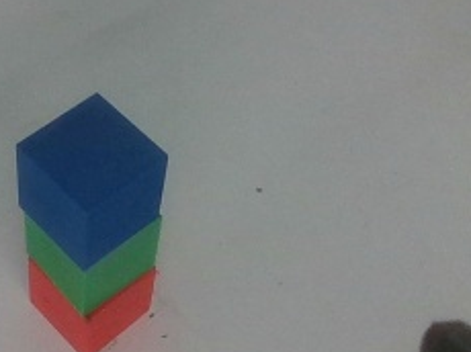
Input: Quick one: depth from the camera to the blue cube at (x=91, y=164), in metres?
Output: 0.422 m
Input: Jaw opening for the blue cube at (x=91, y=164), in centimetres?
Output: 6.6 cm
